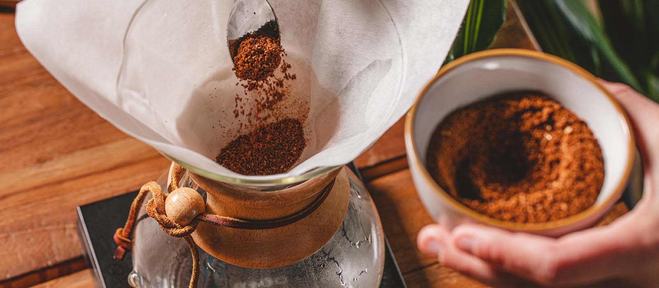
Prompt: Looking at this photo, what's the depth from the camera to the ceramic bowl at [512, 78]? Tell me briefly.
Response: About 46.3cm.

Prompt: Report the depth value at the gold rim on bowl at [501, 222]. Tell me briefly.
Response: About 42.4cm from the camera.

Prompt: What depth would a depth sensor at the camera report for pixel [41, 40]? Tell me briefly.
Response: 46.2cm, roughly.

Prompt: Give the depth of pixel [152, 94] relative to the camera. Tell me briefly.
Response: Depth: 53.0cm.

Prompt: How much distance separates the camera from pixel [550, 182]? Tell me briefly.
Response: 43.7cm from the camera.

